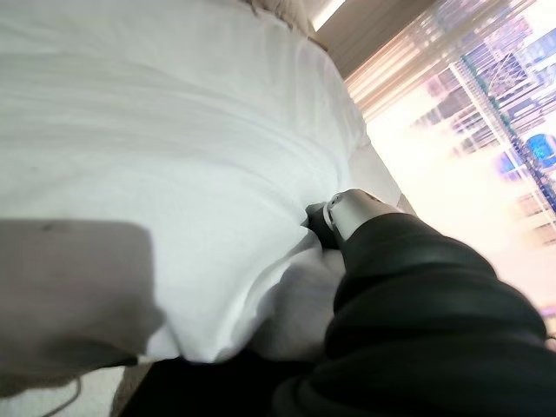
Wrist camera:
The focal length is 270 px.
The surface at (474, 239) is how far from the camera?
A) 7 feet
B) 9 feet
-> B
